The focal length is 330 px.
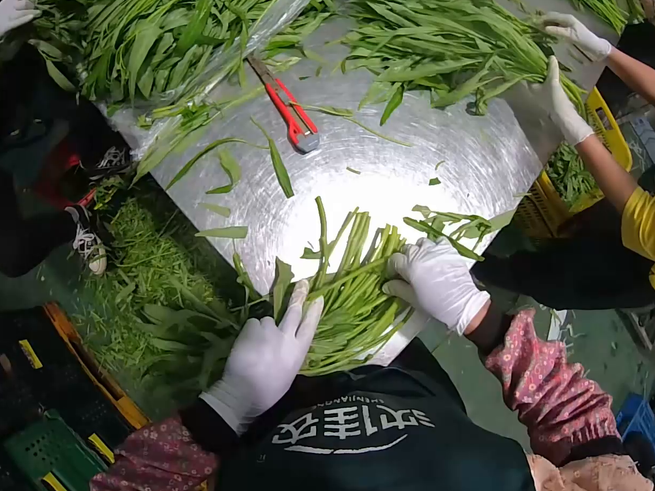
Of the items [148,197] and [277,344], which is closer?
[277,344]

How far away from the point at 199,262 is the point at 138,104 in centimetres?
63.1

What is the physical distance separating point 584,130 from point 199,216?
2.092 feet

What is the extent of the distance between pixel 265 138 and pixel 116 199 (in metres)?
0.85

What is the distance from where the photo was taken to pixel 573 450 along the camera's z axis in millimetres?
213

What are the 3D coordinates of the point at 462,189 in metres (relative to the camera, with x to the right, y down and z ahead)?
(0.213, -0.091, 0.490)

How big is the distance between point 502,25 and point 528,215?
72.3 cm

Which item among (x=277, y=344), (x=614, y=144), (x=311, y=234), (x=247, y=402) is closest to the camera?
(x=247, y=402)

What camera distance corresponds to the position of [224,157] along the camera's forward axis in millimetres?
458

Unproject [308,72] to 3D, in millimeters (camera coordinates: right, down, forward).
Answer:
(-38, -282, 486)

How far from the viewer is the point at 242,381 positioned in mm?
317

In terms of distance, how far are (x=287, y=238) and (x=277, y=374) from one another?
19.4 cm

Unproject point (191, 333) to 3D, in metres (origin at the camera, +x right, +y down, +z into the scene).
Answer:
(-0.142, 0.089, 0.311)

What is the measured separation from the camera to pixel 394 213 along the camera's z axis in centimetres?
47.1

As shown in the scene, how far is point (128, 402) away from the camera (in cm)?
97.4

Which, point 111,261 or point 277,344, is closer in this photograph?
point 277,344

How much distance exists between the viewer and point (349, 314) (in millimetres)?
404

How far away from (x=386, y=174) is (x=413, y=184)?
0.04 meters

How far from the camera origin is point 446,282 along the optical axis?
0.34 m

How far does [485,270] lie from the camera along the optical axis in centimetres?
119.6

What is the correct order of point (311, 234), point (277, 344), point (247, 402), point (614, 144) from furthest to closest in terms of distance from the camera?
point (614, 144), point (311, 234), point (277, 344), point (247, 402)

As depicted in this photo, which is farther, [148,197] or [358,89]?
[148,197]

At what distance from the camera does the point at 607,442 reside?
19.4 cm
